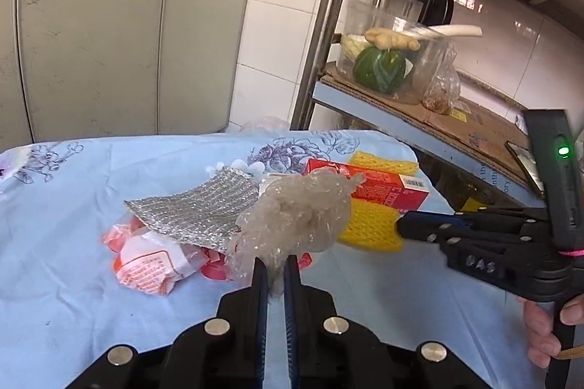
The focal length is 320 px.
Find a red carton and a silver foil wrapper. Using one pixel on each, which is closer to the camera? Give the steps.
Red carton: pixel (401, 192), depth ≈ 31.2 cm
Silver foil wrapper: pixel (201, 215), depth ≈ 21.4 cm
Compare the depths: 21.4 < 31.2
Closer: silver foil wrapper
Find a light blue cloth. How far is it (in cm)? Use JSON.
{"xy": [39, 305], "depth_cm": 16.6}
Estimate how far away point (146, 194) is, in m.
0.28
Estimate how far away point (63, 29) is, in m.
0.48
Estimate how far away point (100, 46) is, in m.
0.59
